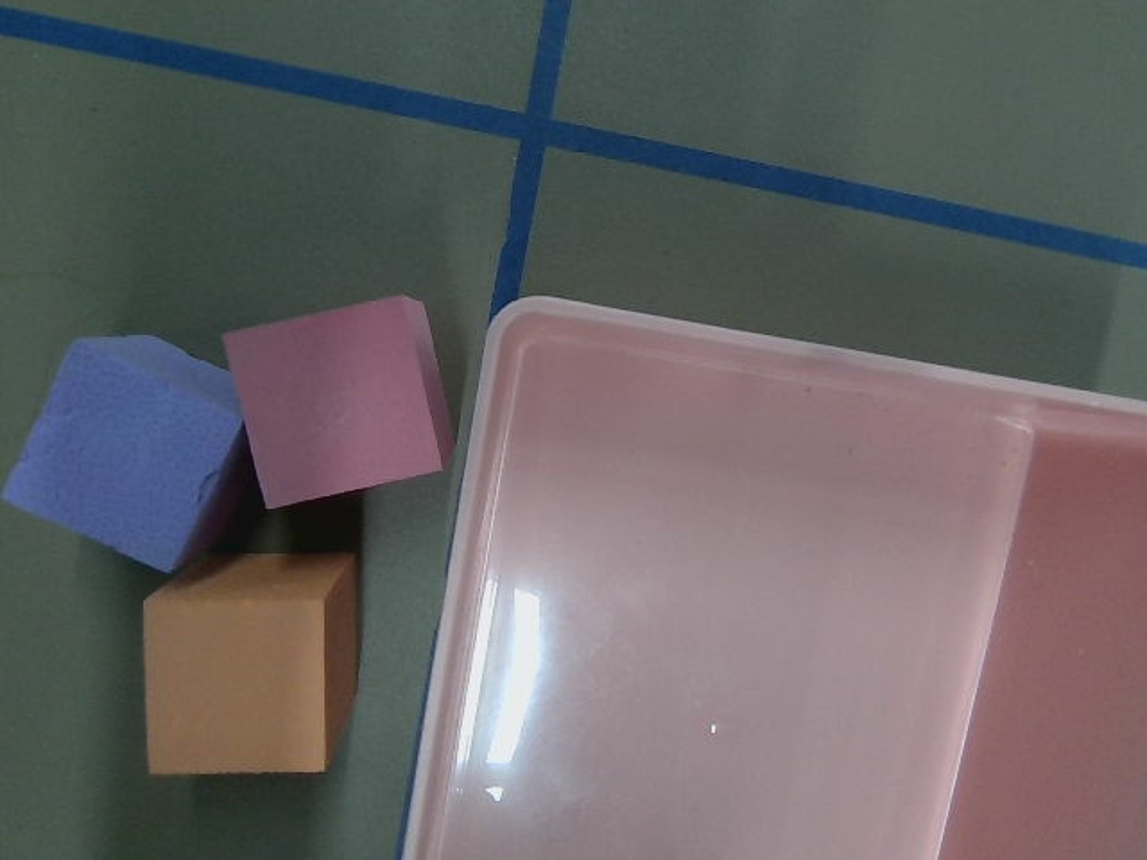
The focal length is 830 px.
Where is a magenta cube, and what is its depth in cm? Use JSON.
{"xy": [341, 386], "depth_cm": 26.8}
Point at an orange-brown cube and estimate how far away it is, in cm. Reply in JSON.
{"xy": [253, 635], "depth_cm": 27.9}
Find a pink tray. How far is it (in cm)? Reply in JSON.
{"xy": [794, 601], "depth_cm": 34.9}
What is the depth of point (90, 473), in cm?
26.8
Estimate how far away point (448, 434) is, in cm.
31.2
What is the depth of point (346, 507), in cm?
33.3
